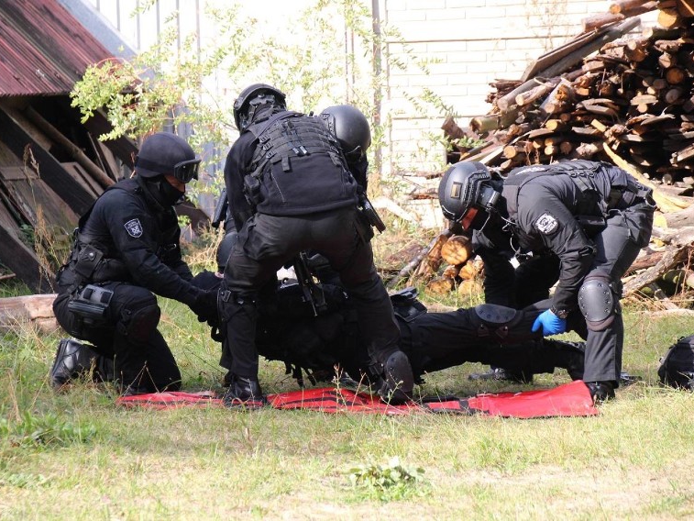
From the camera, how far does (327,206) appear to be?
35.6 feet

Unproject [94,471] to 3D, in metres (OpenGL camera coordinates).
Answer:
(-1.16, -0.97, -8.80)

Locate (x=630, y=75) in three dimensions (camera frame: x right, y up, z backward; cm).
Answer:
(284, 185, -1918)

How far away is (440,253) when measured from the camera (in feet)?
63.9

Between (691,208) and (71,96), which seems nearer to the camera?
(691,208)

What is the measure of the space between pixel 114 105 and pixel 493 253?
8.40 metres

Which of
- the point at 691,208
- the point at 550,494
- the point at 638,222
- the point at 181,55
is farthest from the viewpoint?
the point at 181,55

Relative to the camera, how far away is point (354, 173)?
12844 mm

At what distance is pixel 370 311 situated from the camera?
1160cm

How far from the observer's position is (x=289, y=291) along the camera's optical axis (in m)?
12.3

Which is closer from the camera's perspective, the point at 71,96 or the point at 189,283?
the point at 189,283

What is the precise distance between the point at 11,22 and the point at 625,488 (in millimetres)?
16909

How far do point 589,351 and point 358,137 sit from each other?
2.34m

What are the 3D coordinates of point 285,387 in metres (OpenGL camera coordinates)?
(-0.43, -0.88, -13.23)

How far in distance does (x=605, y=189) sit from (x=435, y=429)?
8.45 ft

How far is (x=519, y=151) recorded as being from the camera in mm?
20248

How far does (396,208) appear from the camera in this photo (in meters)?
21.8

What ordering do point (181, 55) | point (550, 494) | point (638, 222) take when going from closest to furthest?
point (550, 494) → point (638, 222) → point (181, 55)

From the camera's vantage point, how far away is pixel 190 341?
621 inches

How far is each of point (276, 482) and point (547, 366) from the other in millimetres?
4325

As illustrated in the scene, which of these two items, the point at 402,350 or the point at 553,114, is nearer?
the point at 402,350

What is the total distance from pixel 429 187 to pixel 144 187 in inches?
363

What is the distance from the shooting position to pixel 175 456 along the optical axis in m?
9.51
